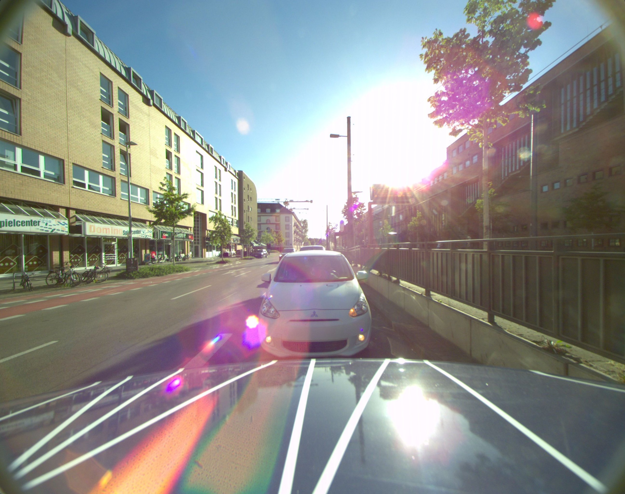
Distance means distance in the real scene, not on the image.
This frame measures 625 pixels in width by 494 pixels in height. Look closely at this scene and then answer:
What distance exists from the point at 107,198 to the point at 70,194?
288 cm

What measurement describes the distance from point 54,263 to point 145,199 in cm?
996

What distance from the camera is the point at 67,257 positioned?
16.0 meters

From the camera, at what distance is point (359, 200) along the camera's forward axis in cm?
1793

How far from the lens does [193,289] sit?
380 inches

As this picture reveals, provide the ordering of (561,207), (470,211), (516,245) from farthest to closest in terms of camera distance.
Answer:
1. (470,211)
2. (516,245)
3. (561,207)

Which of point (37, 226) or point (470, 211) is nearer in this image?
point (37, 226)

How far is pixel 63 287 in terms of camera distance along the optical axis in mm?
11205

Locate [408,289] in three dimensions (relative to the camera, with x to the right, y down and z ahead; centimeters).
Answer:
(200, 84, 462)

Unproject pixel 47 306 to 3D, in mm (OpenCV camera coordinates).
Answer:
(-8968, 1920, 7384)

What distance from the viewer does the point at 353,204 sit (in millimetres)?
17232

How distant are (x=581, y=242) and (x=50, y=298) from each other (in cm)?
4051

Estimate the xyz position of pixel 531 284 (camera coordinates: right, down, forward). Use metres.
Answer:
(2.01, 0.32, 2.02)

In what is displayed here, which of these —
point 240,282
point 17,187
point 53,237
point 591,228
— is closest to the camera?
point 240,282

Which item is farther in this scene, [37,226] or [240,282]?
[37,226]

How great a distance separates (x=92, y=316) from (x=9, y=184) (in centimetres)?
1424

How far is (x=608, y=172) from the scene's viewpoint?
20143mm

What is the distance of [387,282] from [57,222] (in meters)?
20.9

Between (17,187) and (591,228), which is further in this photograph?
(591,228)

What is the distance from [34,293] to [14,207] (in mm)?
7567

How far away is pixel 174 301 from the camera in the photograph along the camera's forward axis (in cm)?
755

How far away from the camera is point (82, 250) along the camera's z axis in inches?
680

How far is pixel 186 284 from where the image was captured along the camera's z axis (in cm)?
1145
